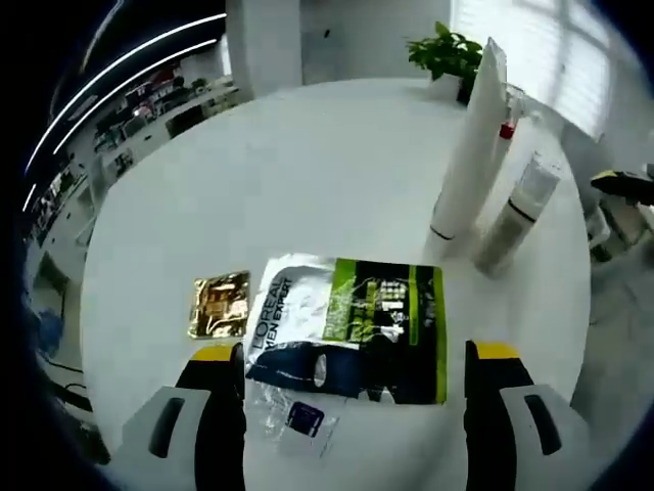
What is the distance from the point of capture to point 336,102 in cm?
54.6

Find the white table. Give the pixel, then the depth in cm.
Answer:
(307, 164), 30.2 cm

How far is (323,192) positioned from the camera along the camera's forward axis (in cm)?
25.7

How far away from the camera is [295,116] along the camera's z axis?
470mm

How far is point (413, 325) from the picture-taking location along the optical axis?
6.10 inches

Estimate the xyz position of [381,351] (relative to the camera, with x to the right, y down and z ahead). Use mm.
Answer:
(24, 71, 144)

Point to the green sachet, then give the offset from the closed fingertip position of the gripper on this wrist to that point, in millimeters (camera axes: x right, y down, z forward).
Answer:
(358, 329), offset (10, 7, 30)

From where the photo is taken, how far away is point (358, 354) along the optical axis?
0.14 m

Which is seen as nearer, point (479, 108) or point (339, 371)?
point (479, 108)

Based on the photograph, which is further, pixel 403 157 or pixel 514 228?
pixel 403 157

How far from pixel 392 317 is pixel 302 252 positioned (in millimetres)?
101

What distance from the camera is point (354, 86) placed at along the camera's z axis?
2.504 ft

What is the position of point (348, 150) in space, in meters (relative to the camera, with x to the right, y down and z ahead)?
(0.001, -0.165, 0.326)

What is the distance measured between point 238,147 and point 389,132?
1.017 feet

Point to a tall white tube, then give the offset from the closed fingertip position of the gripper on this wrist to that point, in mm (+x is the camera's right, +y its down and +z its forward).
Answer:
(472, 143), offset (77, -115, -23)

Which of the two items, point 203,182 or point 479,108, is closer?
point 479,108

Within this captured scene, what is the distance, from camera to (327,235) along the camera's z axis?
21.4 cm

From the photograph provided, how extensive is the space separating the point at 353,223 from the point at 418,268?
82 mm

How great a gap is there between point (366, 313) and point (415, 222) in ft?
0.38

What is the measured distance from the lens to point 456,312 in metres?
0.16
